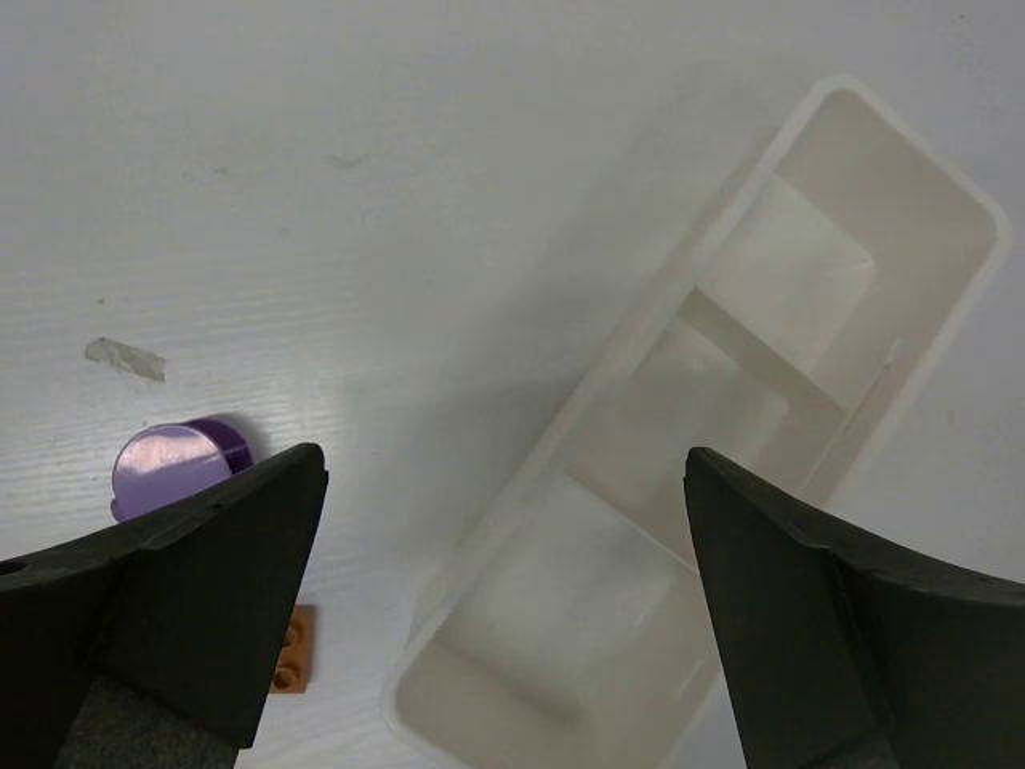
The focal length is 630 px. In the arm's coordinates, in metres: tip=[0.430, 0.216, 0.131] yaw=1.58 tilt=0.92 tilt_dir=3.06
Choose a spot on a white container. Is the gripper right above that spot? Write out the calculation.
White container: at (788, 335)
Going straight down, the gripper lands at: (482, 436)
Gap right in the image ≈ 0.139 m
Gap up in the image ≈ 0.045 m
Image right, in the arm's axes = (cos(yaw), sin(yaw)) = (cos(1.58), sin(1.58)) = (-0.009, 1.000)
Image up, in the arm's axes = (-sin(yaw), cos(yaw)) = (-1.000, -0.009)
Move = gap right × image right + gap up × image up = 0.139 × (-0.009, 1.000) + 0.045 × (-1.000, -0.009) = (-0.046, 0.139) m
Target = tip + move = (0.430, 0.216) + (-0.046, 0.139) = (0.384, 0.355) m
Length of the move = √((-0.046)² + 0.139²) = 0.146 m
Lined up (within 0.02 m)? 0.146 ≥ 0.02, so no
